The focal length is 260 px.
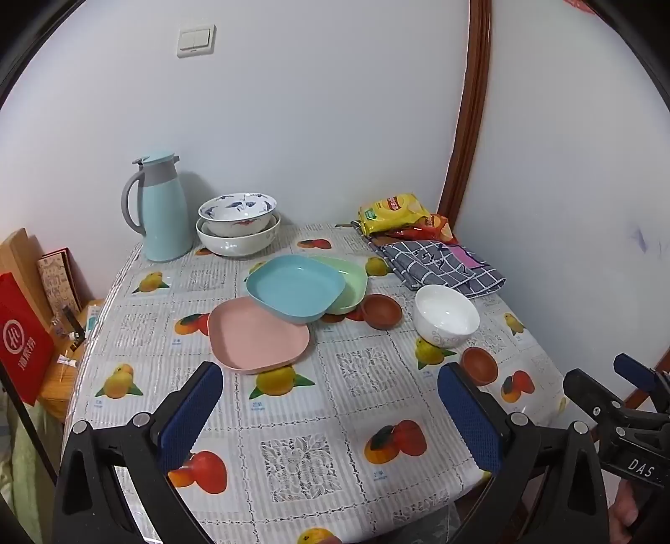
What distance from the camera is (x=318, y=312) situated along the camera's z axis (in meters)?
0.355

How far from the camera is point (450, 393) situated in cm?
9.2

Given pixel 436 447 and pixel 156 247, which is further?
pixel 156 247

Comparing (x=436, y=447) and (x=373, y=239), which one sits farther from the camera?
(x=373, y=239)

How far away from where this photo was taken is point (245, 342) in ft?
1.191

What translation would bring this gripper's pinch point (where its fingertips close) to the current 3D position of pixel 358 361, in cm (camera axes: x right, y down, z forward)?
(4.0, 6.9, 23.6)

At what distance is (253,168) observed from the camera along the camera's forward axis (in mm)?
582

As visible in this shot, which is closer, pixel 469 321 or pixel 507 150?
pixel 469 321

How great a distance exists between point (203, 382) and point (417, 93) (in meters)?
0.831

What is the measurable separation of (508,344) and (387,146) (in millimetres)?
603

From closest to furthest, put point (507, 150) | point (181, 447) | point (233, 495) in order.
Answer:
point (181, 447) → point (233, 495) → point (507, 150)

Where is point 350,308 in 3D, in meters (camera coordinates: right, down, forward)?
(0.031, 0.028, 0.415)

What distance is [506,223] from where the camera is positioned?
1.996ft

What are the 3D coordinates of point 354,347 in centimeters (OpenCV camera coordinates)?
(3.6, 8.6, 38.9)

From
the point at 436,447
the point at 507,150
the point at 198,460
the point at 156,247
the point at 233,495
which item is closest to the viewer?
the point at 233,495

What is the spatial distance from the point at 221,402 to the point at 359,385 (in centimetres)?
18.4

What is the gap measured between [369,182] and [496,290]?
1.514 ft

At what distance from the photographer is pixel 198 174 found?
0.540 m

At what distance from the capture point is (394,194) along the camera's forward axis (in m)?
0.752

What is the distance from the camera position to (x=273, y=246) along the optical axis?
590mm

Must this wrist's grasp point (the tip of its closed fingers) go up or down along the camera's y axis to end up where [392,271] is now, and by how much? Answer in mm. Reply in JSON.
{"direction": "up", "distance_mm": 78}

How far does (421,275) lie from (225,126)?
0.569 m

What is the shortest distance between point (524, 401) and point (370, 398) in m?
0.272

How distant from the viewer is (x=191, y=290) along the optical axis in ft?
1.437

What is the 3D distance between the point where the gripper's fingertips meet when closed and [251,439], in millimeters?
207

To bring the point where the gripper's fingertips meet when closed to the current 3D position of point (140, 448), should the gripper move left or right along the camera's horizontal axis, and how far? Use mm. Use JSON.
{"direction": "left", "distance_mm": 53}

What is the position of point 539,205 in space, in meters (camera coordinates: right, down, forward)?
(0.547, -0.224, 0.481)
